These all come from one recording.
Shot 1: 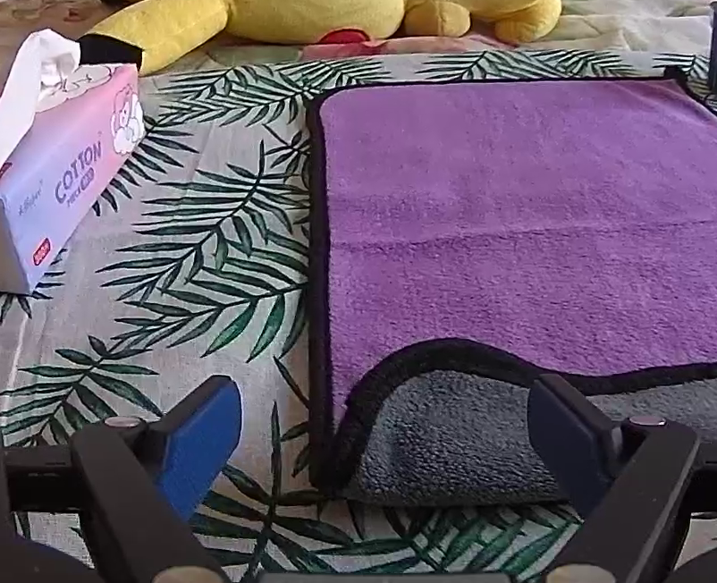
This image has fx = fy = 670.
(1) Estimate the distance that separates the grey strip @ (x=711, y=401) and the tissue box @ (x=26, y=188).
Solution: It's about 11.4in.
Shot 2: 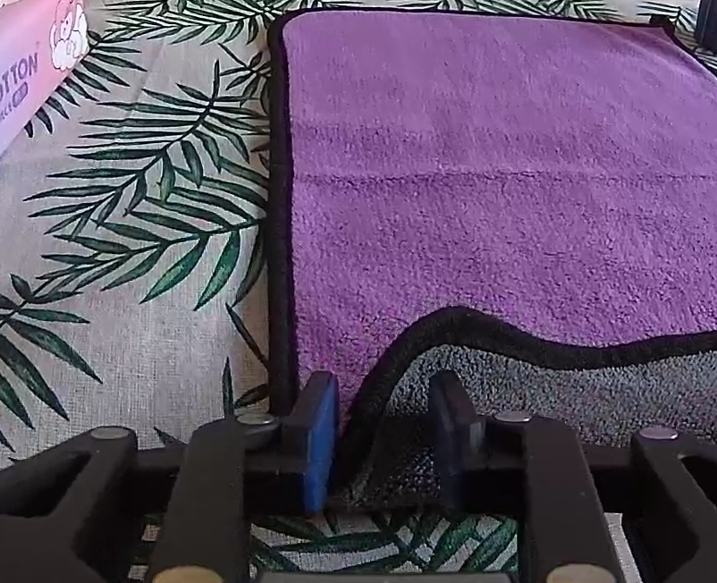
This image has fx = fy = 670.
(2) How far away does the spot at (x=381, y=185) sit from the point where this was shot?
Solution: Estimated at 10.1in.
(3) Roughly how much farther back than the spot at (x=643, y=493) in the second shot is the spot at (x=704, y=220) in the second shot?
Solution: 6.6in behind.
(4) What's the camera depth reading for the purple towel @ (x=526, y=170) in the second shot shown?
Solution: Depth: 10.7in.
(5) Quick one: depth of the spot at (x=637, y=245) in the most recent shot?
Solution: Around 9.5in.
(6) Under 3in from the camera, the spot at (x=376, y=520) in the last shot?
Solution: No.
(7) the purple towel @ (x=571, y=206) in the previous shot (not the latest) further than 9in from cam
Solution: Yes.
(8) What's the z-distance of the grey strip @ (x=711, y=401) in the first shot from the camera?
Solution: The depth is 8.3in.
